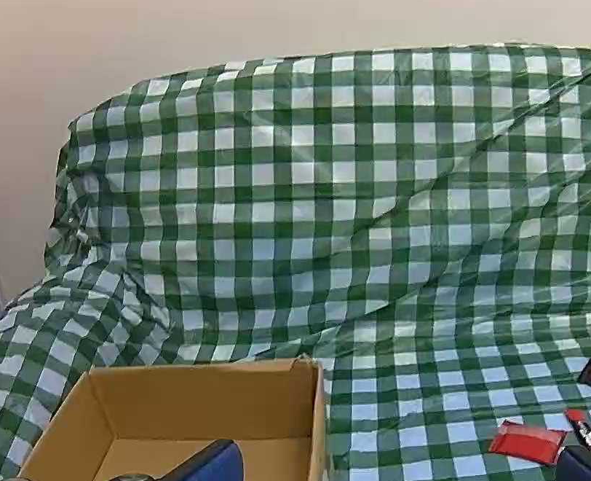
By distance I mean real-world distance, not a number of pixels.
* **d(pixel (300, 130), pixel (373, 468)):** 488 millimetres
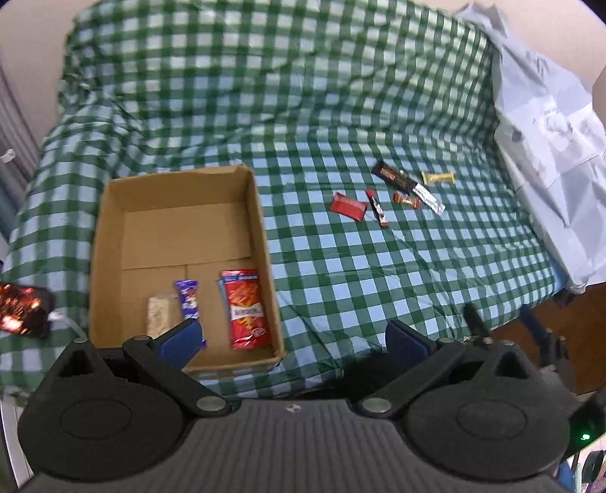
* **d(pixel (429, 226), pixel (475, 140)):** 541 millimetres
